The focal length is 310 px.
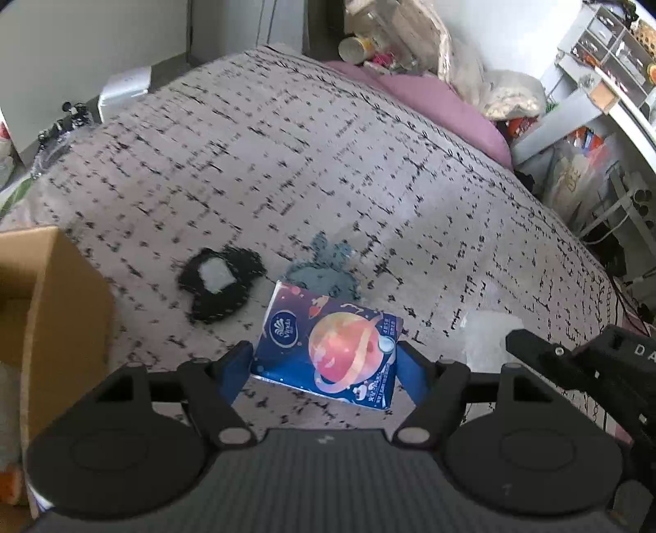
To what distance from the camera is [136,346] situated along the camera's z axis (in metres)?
0.190

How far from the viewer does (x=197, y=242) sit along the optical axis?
238 mm

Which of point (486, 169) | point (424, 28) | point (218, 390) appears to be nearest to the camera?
point (218, 390)

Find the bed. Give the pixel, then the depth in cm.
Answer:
(287,164), 29.0 cm

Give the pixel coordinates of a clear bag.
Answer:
(488, 332)

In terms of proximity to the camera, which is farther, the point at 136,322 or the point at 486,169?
the point at 486,169

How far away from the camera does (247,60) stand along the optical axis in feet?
1.207

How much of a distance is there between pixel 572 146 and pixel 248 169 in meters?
0.753

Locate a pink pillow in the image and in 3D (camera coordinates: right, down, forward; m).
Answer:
[435,107], at (0.181, -0.273, 0.423)

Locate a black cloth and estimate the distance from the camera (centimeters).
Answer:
[222,283], 20.8 centimeters

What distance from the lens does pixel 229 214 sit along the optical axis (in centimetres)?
25.6

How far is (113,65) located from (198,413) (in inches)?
55.39

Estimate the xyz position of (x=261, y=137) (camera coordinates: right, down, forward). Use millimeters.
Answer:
(-67, -146, 299)

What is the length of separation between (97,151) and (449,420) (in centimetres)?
37.9

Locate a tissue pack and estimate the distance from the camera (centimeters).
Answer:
(328, 349), 13.3 centimeters

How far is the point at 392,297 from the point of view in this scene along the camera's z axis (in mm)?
250

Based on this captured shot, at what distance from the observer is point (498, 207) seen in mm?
327

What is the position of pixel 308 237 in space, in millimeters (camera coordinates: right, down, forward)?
(-14, -31, 260)

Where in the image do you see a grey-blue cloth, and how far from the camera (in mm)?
[328, 271], 234 mm

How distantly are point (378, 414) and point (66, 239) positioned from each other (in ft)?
0.755

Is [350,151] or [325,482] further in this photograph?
[350,151]

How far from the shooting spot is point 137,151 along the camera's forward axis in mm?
261

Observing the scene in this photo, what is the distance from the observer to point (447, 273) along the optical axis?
0.269 m
